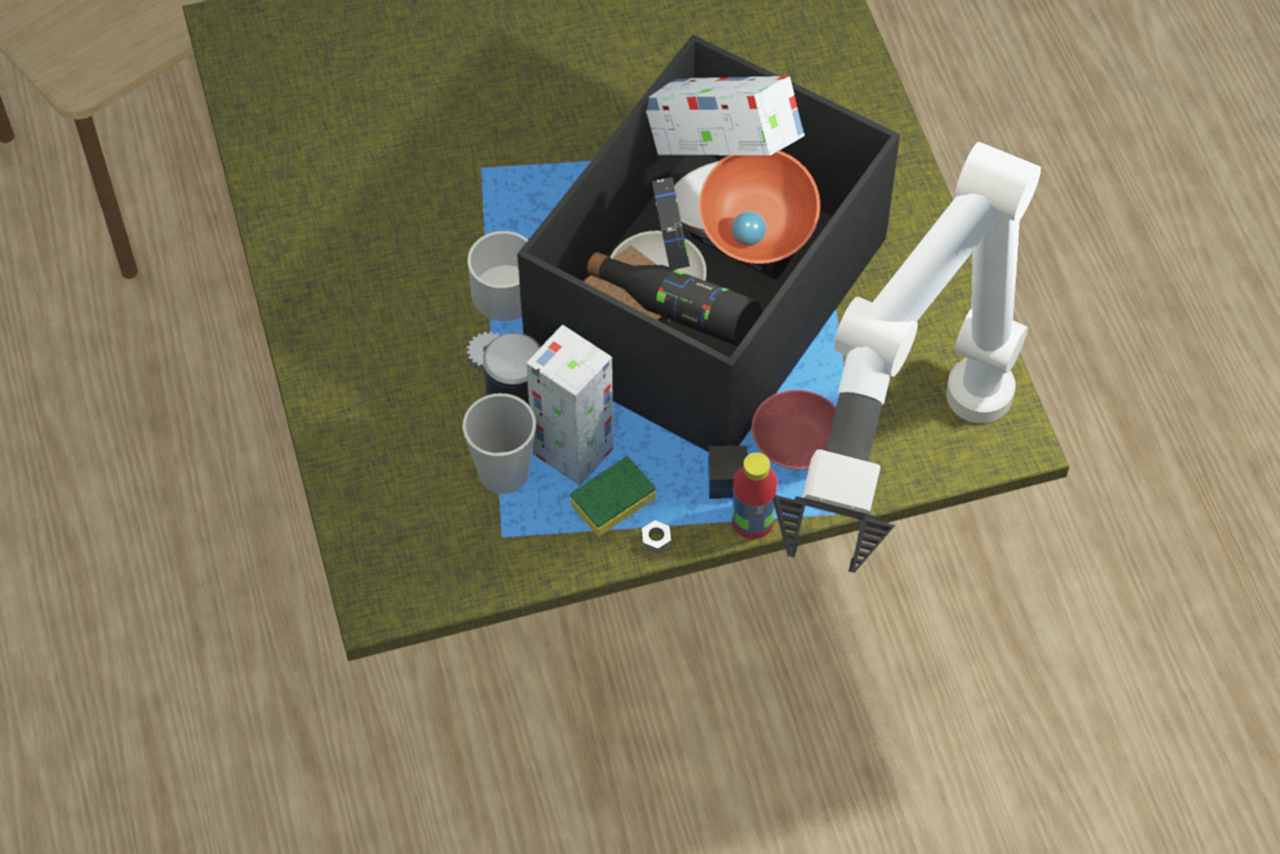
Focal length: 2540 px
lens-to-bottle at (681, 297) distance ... 308 cm.
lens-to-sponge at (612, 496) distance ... 308 cm.
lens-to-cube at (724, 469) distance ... 308 cm.
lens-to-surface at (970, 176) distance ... 263 cm.
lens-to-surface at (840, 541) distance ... 403 cm.
